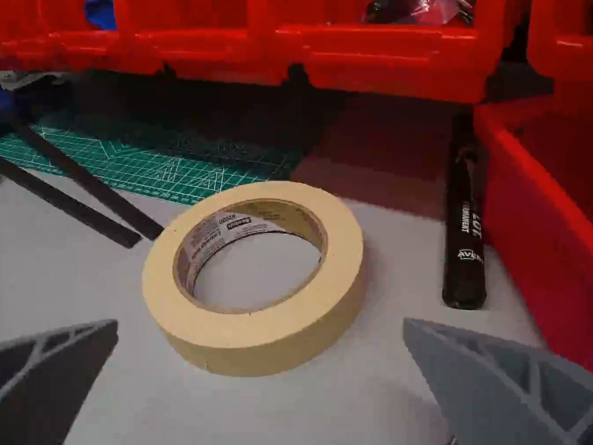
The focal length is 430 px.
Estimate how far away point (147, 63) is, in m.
0.281
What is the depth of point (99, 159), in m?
0.396
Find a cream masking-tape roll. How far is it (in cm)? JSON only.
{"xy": [269, 339], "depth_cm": 17.6}
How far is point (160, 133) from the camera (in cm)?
40.8
